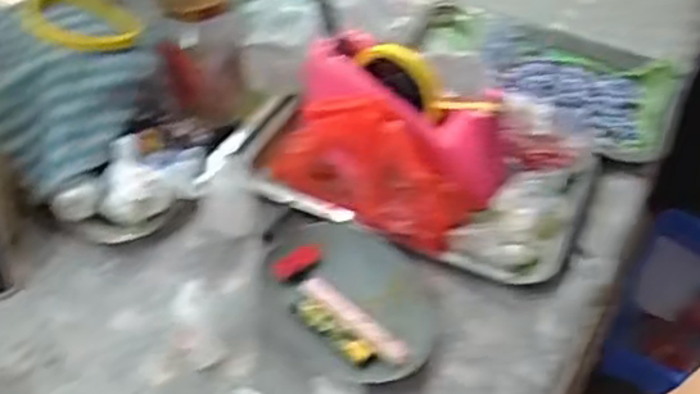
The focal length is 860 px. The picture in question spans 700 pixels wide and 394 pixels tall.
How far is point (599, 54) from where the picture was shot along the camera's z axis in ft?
3.208

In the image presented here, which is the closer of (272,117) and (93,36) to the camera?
(93,36)

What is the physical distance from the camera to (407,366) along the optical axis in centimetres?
64.8

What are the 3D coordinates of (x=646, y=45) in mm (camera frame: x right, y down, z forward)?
(349, -178, 1006)

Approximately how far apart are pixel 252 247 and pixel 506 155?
25.1cm

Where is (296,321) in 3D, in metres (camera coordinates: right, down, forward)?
(-0.043, 0.098, 0.676)

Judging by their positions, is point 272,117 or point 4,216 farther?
point 272,117

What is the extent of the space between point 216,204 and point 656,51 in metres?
0.565

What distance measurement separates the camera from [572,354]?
2.236ft

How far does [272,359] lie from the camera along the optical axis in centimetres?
65.6

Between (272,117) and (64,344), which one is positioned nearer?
(64,344)

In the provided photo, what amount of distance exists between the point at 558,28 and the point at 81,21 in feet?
1.789

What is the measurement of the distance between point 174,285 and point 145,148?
13.6 cm

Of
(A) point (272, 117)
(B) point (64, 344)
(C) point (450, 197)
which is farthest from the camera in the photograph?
(A) point (272, 117)

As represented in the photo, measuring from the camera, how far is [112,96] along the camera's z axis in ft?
2.445

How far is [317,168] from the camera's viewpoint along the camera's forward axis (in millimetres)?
779

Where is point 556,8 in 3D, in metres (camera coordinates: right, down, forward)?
(0.255, -0.232, 1.054)

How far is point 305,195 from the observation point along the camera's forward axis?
2.564ft

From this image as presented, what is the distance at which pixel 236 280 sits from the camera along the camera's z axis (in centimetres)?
71.9

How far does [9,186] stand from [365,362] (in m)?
0.323

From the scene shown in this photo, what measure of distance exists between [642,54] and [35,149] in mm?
672

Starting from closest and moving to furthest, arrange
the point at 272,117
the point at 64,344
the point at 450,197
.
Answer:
the point at 64,344 < the point at 450,197 < the point at 272,117

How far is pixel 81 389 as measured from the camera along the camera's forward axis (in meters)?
0.640
